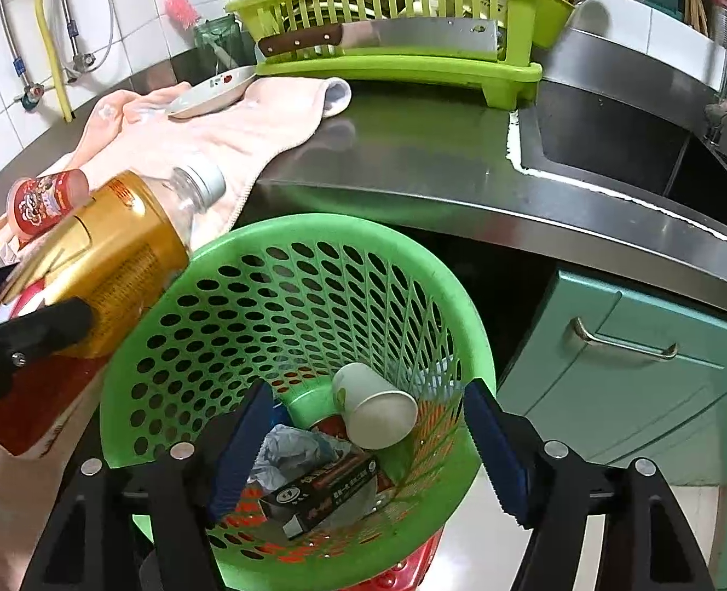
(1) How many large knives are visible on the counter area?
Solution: One
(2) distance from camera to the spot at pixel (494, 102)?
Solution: Approximately 13.5 in.
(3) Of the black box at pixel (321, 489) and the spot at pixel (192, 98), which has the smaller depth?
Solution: The black box at pixel (321, 489).
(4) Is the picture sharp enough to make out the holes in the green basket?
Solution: Yes, the image is sharp enough to see the holes clearly.
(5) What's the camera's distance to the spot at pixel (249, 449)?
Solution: Approximately 3.5 in.
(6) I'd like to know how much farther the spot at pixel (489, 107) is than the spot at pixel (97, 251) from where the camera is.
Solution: Approximately 9.7 in.
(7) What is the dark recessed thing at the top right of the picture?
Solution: It is a kitchen sink set into the metal counter.
